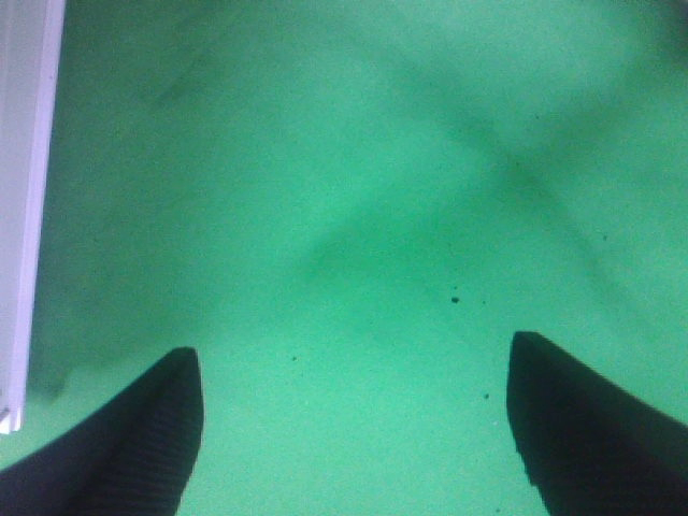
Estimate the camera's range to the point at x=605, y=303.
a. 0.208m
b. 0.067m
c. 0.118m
a
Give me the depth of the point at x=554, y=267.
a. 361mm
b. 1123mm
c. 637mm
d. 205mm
d
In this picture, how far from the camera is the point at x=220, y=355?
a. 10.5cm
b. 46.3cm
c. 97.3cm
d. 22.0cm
d
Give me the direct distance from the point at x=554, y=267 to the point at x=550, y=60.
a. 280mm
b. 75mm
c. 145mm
b
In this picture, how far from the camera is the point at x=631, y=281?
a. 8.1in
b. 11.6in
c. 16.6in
a
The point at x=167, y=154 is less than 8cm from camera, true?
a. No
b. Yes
a
